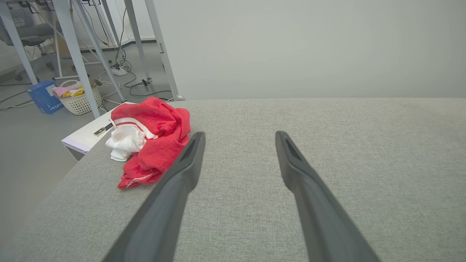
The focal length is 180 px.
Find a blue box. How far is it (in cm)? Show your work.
Pixel: (49, 104)
Opposite edges: (38, 83), (53, 112)
Apparent size = √((53 − 38)² + (112 − 83)²) = 33 px
True size ≈ 21.5 cm
Depth = focal length × true size / apparent size = 180 × 21.5 / 33 = 117.3 cm
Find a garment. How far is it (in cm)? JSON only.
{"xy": [161, 120], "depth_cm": 26.3}
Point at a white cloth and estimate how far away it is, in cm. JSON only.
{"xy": [126, 141], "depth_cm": 28.0}
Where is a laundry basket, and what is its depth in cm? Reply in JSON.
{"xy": [76, 104], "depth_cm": 113.2}
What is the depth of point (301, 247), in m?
0.19
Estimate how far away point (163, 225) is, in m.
0.06
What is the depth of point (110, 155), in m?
0.33
